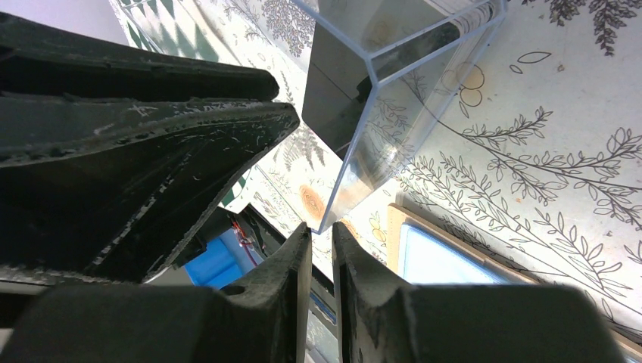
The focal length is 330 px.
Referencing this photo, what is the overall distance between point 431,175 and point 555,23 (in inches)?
3.23

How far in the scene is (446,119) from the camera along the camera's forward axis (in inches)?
5.44

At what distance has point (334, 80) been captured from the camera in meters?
0.177

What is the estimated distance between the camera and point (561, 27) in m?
0.092

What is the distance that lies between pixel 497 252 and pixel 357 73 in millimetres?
109

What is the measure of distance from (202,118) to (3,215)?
0.050m

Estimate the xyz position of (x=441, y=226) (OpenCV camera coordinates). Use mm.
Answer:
(63, 22, 176)

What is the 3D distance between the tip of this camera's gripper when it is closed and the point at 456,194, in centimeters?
6.6

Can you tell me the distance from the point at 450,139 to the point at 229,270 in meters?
0.797

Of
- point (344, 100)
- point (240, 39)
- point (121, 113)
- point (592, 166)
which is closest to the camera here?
point (121, 113)

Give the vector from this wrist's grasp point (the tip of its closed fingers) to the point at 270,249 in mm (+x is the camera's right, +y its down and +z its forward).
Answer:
(-80, 79, 346)

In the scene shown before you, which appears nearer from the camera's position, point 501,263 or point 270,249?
point 501,263

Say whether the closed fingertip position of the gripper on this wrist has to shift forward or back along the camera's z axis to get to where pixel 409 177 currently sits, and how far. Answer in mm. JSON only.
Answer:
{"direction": "forward", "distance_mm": 25}

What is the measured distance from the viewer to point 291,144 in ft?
0.870

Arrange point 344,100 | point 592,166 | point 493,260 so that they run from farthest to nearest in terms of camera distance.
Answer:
1. point 344,100
2. point 493,260
3. point 592,166

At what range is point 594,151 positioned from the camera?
4.00 inches

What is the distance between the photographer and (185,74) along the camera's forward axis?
0.333 ft

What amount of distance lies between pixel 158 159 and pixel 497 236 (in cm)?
14.2

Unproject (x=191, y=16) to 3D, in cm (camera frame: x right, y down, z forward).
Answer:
(-11.5, -14.6, 28.0)

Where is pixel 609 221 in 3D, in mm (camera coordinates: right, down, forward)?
(96, 12, 109)

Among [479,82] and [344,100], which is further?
[344,100]

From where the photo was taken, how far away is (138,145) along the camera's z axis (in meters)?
0.084

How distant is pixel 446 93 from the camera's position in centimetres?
12.1

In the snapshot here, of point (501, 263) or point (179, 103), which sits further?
point (501, 263)

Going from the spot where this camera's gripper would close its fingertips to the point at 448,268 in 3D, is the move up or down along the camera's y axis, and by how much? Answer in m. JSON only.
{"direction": "down", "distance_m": 0.030}

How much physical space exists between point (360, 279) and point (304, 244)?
36 mm

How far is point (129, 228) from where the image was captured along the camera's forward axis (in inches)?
3.81
